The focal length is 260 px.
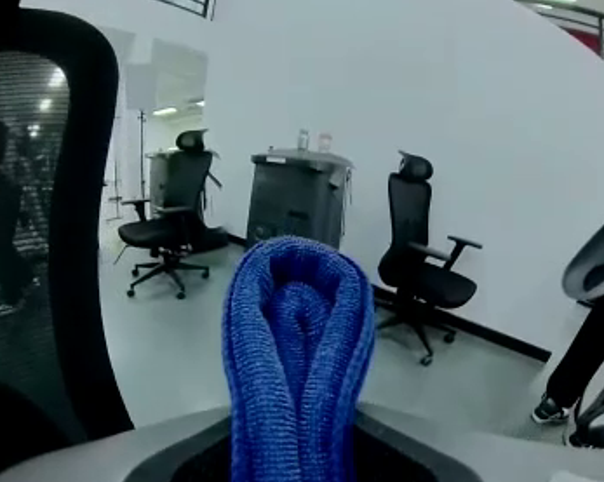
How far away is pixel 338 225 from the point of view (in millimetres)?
1761

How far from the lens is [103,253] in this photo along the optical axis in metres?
2.37

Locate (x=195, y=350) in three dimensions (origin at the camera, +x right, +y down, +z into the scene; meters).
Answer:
(-0.580, 0.587, 1.284)

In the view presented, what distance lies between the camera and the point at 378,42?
1816mm

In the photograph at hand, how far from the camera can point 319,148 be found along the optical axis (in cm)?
175.7

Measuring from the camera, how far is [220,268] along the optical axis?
2.33 metres

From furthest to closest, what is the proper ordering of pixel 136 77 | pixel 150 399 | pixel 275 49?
pixel 275 49, pixel 136 77, pixel 150 399

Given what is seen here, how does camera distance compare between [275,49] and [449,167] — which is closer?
[449,167]

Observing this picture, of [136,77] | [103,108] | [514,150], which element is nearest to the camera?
[103,108]

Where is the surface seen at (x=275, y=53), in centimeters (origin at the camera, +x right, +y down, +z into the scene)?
(-24.1, -183.3, 231.4)

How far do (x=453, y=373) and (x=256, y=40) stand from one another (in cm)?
333.3

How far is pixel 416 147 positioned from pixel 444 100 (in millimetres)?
392

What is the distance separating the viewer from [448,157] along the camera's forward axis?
5.577 feet

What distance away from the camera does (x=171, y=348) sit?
126.2 centimetres

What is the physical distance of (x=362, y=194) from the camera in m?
2.08

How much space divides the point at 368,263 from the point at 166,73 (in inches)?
156.05

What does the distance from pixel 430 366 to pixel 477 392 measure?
310 millimetres

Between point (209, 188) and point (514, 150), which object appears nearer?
point (514, 150)

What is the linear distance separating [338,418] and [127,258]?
111.83 inches

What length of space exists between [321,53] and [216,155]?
1544 mm

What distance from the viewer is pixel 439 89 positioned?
65.10 inches

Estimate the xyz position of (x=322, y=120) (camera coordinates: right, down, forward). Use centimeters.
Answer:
(17.7, -102.1, 216.7)
